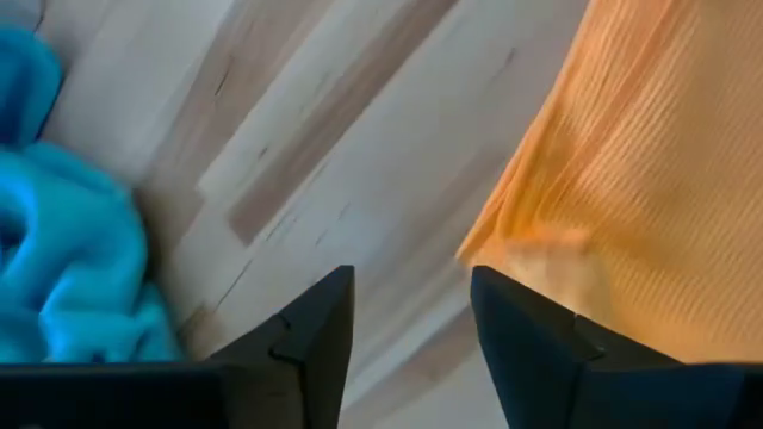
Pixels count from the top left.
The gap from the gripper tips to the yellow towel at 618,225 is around three inches.
